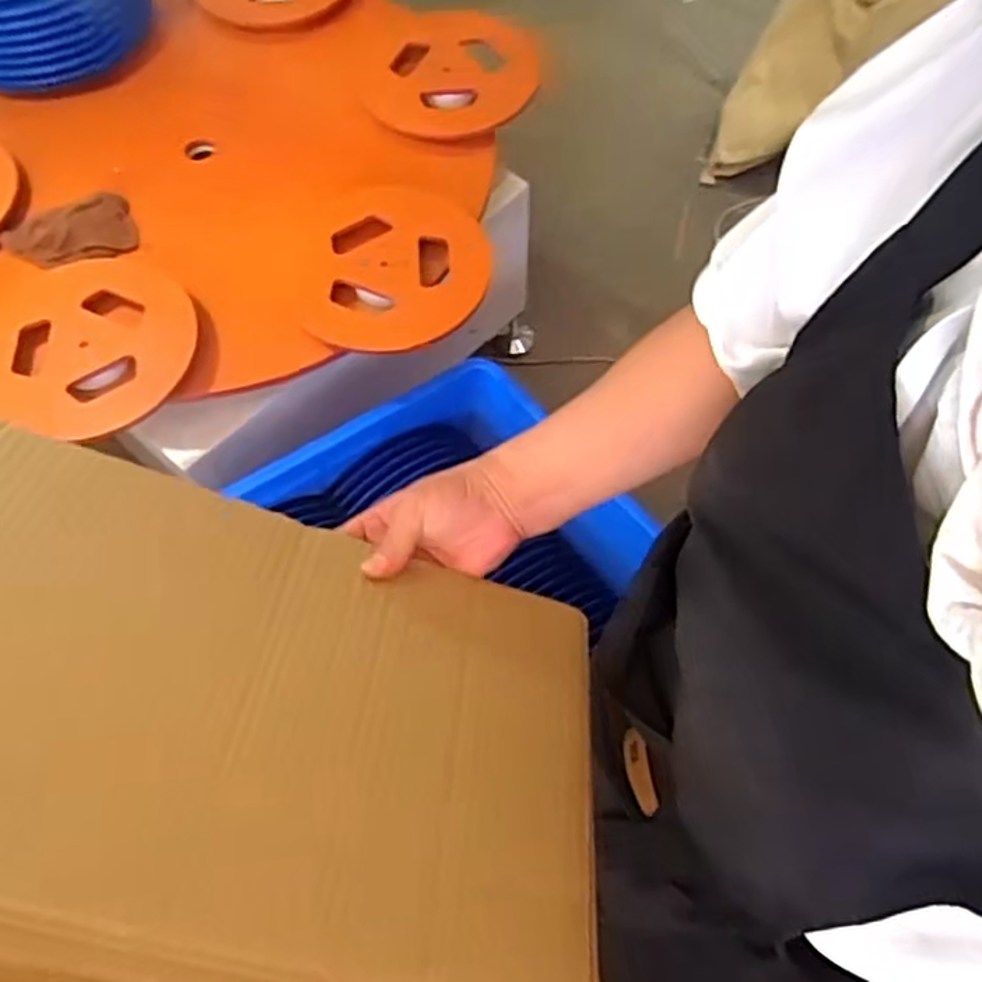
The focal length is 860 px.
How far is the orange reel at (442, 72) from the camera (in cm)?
128.2
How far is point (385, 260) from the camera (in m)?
1.105
